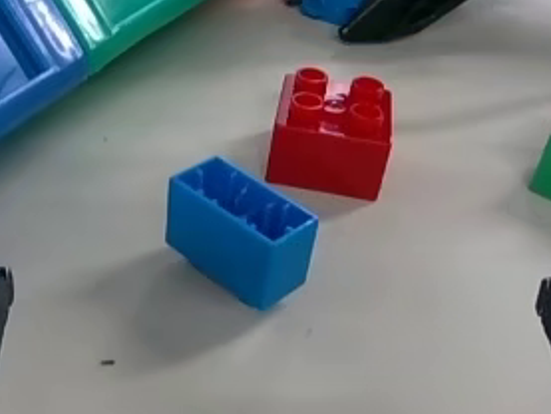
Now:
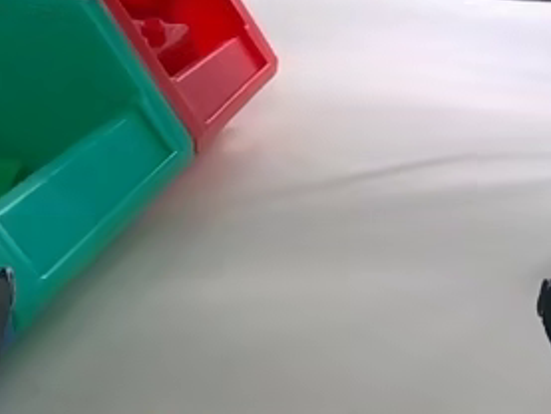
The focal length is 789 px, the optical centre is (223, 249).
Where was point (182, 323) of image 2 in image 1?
[243, 97]
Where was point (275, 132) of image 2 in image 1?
out of view
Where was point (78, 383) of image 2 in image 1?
[142, 134]
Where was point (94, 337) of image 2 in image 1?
[161, 100]
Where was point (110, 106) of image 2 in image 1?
out of view
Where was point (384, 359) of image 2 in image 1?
[430, 145]
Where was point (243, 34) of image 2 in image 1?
out of view
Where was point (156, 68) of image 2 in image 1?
out of view
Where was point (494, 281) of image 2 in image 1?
out of view
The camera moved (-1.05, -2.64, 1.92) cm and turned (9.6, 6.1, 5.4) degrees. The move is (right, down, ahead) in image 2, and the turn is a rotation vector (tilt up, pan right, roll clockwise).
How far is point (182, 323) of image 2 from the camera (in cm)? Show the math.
Match in image 1: (243, 97)
Lens distortion: small
Without the rotation = (243, 97) rotated by (-9.6, -6.1, -5.4) degrees = (151, 233)
Disparity in y = 233 - 323 = -90 px
Pixels from centre = 233 - 249 = -16 px
Depth = (focal length × move down - pixels from centre × move ahead) / disparity = (789 × (-2.64) - (-16) × 1.92) / (-90) = (-2082.96 - (-30.72)) / (-90) = -2052.24 / (-90) = 22.8 cm
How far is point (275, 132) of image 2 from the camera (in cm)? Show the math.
Match in image 1: out of view, so can't triangulate
Depth ≈ 36.4 cm
